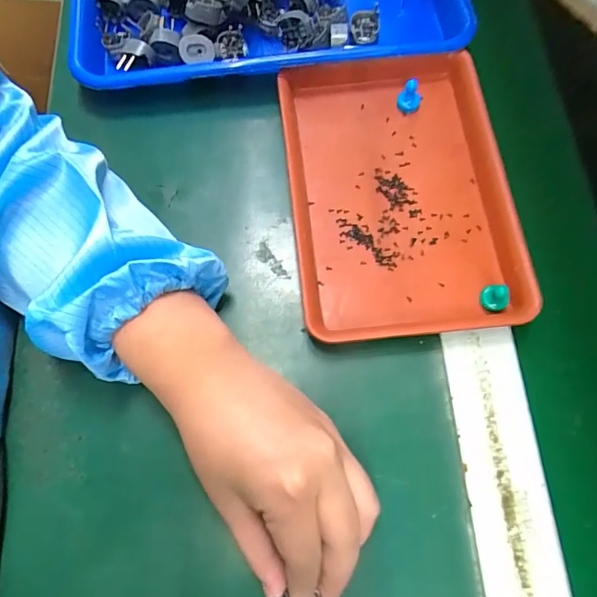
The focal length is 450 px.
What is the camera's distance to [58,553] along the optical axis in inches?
10.84

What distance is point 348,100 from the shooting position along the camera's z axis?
1.256 ft

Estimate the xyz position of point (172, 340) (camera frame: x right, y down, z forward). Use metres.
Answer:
(-0.073, 0.024, 0.263)

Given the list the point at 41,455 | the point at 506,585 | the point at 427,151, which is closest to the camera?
the point at 506,585

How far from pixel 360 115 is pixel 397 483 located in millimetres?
285

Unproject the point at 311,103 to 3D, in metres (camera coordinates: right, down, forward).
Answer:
(0.011, -0.167, 0.386)

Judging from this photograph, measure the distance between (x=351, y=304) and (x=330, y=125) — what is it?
0.15 metres

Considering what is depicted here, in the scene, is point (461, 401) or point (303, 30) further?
point (303, 30)

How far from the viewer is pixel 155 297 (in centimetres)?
26.7

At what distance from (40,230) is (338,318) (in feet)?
0.64

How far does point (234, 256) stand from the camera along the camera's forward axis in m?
0.34

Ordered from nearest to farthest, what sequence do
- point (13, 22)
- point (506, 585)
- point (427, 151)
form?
1. point (506, 585)
2. point (427, 151)
3. point (13, 22)

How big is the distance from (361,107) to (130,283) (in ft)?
0.82

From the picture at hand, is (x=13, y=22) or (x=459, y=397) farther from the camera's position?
(x=13, y=22)

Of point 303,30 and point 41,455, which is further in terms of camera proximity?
point 303,30

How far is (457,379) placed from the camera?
0.31 metres

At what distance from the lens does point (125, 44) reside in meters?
0.38

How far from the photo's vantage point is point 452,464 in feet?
0.95

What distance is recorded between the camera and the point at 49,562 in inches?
10.77

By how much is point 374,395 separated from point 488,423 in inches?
2.95

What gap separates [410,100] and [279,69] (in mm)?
110

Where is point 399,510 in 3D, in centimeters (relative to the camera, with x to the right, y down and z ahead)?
(6.3, 13.2, 28.3)

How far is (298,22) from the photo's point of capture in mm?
365
